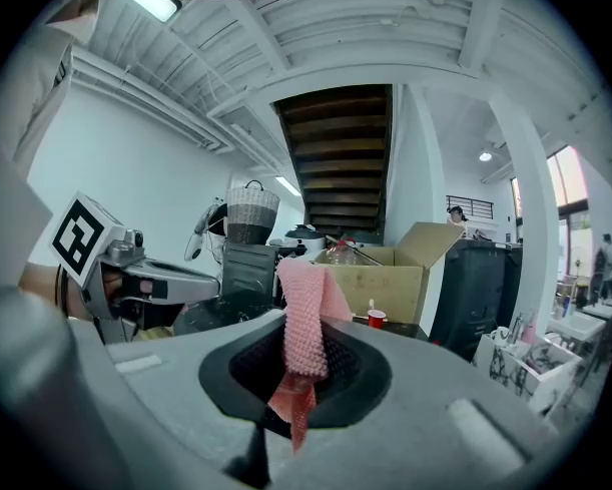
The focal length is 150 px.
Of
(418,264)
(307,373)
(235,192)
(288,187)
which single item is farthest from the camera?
(288,187)

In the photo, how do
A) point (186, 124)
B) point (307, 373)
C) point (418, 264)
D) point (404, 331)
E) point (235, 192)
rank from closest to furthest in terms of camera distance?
point (307, 373)
point (404, 331)
point (418, 264)
point (235, 192)
point (186, 124)

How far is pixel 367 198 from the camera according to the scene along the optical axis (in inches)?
85.84

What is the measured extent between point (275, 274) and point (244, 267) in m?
0.281

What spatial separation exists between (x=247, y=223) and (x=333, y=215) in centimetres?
191.7

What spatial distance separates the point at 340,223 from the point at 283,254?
6.071 feet

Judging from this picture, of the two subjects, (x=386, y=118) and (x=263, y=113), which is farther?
(x=263, y=113)

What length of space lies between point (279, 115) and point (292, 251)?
5.180 ft

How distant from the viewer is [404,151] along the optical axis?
1.309 m

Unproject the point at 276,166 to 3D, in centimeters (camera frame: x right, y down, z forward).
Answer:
(-57.9, -156.4, 279.0)

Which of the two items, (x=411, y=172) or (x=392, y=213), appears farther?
(x=392, y=213)

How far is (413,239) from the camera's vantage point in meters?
0.886

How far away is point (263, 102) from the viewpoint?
123.9 cm

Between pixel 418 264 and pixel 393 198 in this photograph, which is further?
pixel 393 198

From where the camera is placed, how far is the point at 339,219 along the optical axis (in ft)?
8.927

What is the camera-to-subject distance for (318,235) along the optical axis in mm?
1883

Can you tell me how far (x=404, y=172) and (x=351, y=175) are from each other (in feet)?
2.557

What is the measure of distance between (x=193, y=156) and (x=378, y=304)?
9.381 ft

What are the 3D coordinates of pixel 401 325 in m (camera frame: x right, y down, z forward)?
(0.453, 0.383, 0.610)

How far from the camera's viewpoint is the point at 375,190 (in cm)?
205.6

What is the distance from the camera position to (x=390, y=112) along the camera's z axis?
1.156m

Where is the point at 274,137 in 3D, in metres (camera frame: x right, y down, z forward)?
(-0.441, -1.535, 1.868)

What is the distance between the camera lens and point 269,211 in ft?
3.660
